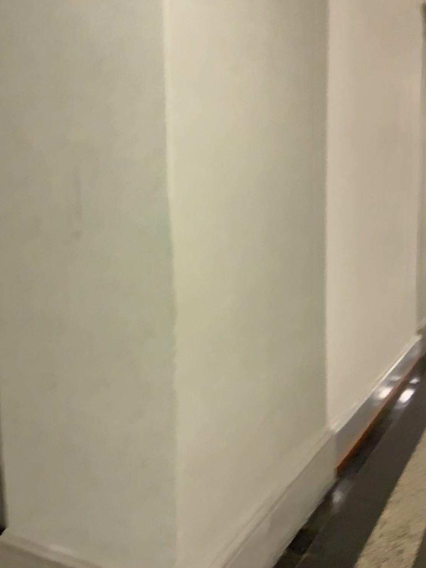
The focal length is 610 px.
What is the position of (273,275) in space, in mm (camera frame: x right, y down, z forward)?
(230, -33, 2325)

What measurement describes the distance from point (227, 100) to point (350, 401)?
7.61ft

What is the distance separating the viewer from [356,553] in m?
2.56

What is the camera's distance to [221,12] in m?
1.87

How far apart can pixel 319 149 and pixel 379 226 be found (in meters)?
1.75

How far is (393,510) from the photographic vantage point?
2.93 meters

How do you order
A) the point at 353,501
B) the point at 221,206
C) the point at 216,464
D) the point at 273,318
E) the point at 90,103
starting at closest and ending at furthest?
the point at 90,103, the point at 221,206, the point at 216,464, the point at 273,318, the point at 353,501

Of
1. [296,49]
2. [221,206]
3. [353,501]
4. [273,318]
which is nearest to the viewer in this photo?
[221,206]

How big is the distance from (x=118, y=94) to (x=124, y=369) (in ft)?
2.76

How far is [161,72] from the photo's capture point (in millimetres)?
1703

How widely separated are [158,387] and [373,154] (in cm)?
266

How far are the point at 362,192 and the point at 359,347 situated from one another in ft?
2.99

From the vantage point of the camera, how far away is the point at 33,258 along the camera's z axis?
2035mm

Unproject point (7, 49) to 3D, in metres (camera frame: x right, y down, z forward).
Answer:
(-0.68, -0.77, 1.96)

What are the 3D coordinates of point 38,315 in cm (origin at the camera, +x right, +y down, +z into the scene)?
(-59, 11, 205)

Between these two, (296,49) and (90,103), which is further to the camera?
(296,49)

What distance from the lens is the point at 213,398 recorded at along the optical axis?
2057mm

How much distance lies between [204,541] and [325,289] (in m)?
1.58

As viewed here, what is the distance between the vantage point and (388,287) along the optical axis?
4528 millimetres

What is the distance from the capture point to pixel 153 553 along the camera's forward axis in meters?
1.96

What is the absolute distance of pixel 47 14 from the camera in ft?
6.10

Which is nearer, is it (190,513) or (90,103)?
(90,103)
